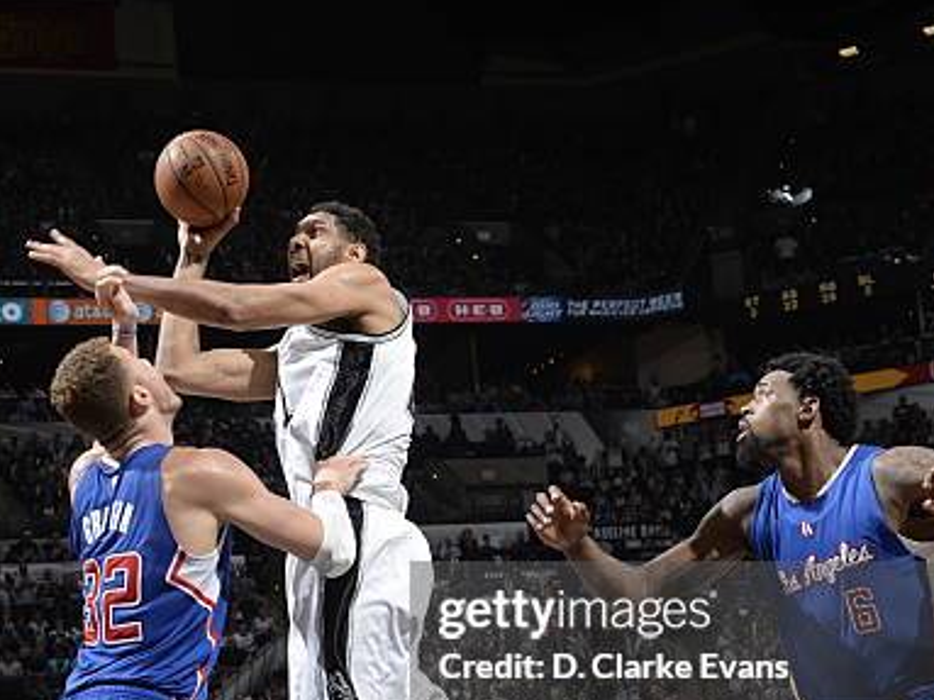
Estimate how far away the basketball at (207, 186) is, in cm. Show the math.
Edges: (201, 129), (201, 230)
Real span ≈ 32.3 cm
Apparent span = 230 - 129 = 101 px
Focal length ≈ 1750 px
Distance = focal length × real span / apparent span = 1750 × 32.3 / 101 = 559.7 cm
